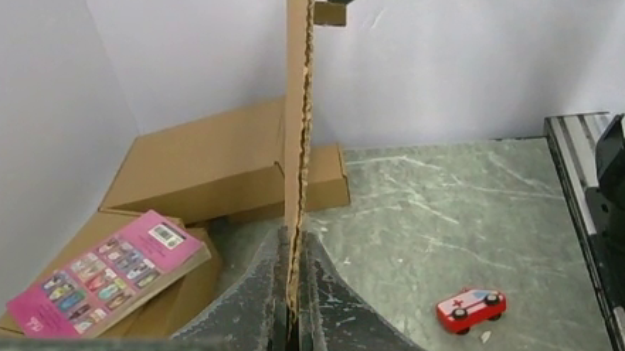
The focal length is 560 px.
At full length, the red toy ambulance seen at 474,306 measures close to 7 cm.
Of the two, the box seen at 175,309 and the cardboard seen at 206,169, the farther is the cardboard.
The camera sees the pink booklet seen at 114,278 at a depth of 61 cm.
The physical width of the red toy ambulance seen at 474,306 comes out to 4 cm.
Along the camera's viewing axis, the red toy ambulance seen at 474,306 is 59 cm out.
